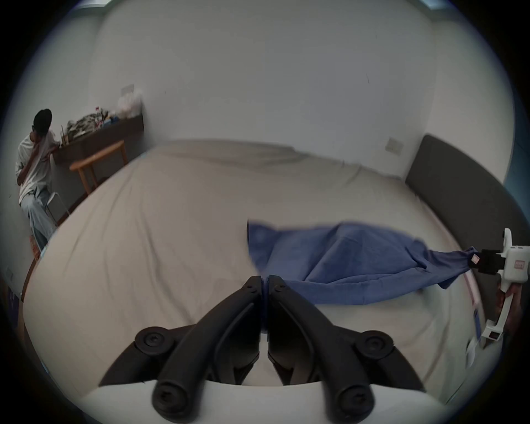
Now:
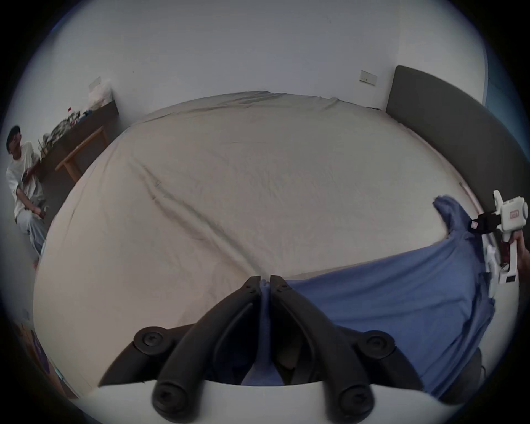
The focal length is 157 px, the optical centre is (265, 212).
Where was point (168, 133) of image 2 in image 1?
[179, 190]
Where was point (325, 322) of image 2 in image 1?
on the gripper
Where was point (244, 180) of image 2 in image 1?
hidden
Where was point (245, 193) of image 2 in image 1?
hidden
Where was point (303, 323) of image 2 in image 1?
on the gripper
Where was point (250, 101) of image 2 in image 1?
[271, 163]
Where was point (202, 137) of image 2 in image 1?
[208, 215]
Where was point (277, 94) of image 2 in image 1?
[300, 155]
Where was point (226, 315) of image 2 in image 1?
on the gripper
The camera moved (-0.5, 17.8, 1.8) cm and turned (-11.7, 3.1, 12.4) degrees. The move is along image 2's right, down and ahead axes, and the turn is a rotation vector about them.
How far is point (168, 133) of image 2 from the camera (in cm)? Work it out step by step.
In image 1: (179, 190)
Lens distortion: too large to triangulate
Depth by eye ≈ 45.4 cm
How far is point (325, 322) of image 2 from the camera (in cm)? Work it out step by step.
In image 1: it moves with the camera, so can't triangulate
Depth by eye ≈ 5.6 cm
